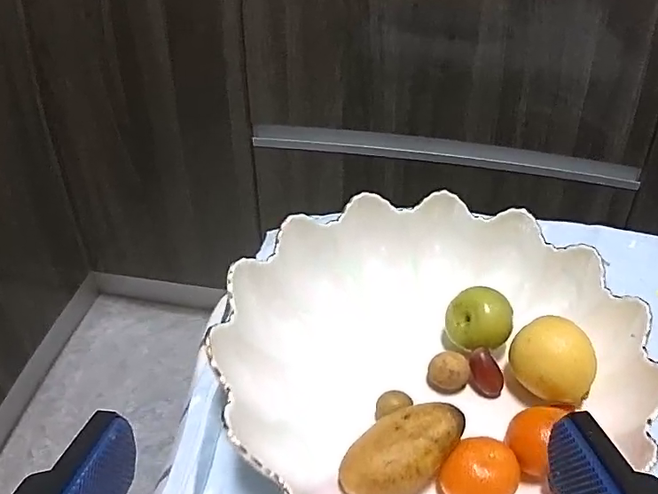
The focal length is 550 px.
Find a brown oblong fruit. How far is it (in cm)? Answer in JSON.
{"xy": [400, 451], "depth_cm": 27.6}
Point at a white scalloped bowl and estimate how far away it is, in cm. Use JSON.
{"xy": [348, 274], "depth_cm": 40.7}
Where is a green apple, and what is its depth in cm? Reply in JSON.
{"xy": [477, 317], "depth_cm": 35.4}
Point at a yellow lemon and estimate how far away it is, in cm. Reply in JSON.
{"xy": [552, 360], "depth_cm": 32.2}
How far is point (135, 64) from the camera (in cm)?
74.0
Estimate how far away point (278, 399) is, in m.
0.326
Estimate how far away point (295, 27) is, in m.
0.673
